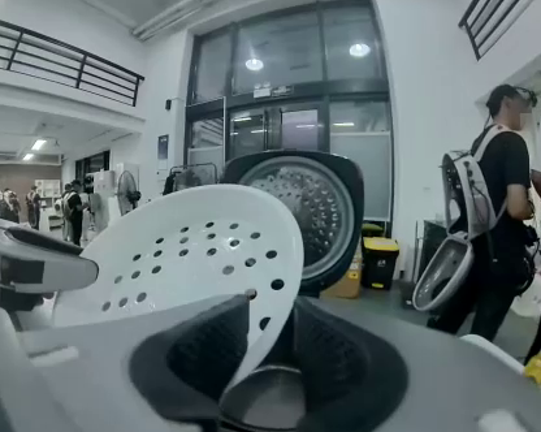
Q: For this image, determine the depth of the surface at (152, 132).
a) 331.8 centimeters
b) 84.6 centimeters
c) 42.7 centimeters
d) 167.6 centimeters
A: a
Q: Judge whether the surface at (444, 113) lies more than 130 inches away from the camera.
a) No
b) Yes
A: a
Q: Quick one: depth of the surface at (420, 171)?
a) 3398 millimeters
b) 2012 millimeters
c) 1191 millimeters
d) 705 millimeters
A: b
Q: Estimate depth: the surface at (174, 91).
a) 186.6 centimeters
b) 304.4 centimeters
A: b
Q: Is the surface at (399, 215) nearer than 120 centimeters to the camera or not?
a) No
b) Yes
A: a
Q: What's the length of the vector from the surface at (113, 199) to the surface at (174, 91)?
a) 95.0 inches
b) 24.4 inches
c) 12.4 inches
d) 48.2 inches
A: a
